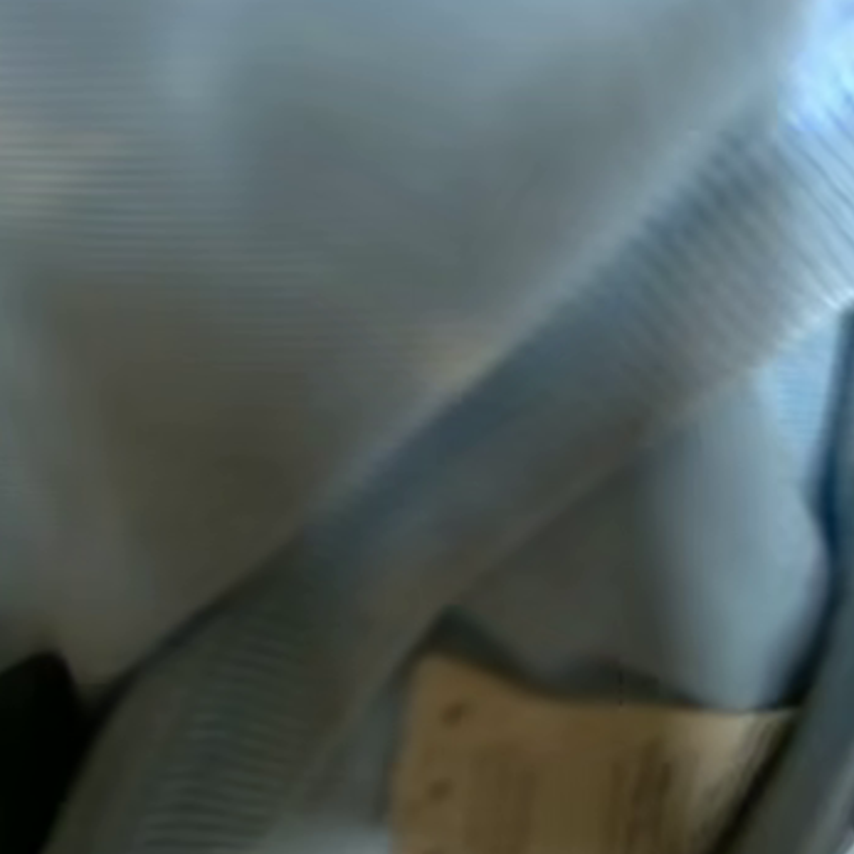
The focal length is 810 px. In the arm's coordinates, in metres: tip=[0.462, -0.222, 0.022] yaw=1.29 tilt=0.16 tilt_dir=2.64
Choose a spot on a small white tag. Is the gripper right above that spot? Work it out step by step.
Small white tag: pixel (541, 778)
Going straight down, the gripper lands at: (456, 702)
Offset right in the picture ~ 0.009 m
Offset up in the picture ~ -0.004 m
Picture right, in the arm's axes = (cos(yaw), sin(yaw)) = (cos(1.29), sin(1.29)) = (0.277, 0.961)
Picture up, in the arm's axes = (-sin(yaw), cos(yaw)) = (-0.961, 0.277)
Move = offset right * picture right + offset up * picture up = 0.009 * (0.277, 0.961) + (-0.004) * (-0.961, 0.277) = (0.006, 0.008) m
Goal = tip + move = (0.462, -0.222) + (0.006, 0.008) = (0.468, -0.214) m
Length of the move = sqrt(0.006**2 + 0.008**2) = 0.010 m
Lined up (within 0.02 m)? 0.010 < 0.02, so yes
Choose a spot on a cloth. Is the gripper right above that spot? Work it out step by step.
Cloth: pixel (568, 307)
Going straight down, the gripper lands at: (456, 702)
Offset right in the picture ~ 0.011 m
Offset up in the picture ~ 0.047 m
Picture right, in the arm's axes = (cos(yaw), sin(yaw)) = (cos(1.29), sin(1.29)) = (0.277, 0.961)
Picture up, in the arm's axes = (-sin(yaw), cos(yaw)) = (-0.961, 0.277)
Move = offset right * picture right + offset up * picture up = 0.011 * (0.277, 0.961) + 0.047 * (-0.961, 0.277) = (-0.042, 0.024) m
Goal = tip + move = (0.462, -0.222) + (-0.042, 0.024) = (0.420, -0.198) m
Length of the move = sqrt((-0.042)**2 + 0.024**2) = 0.048 m
Lined up (within 0.02 m)? 0.048 >= 0.02, so no
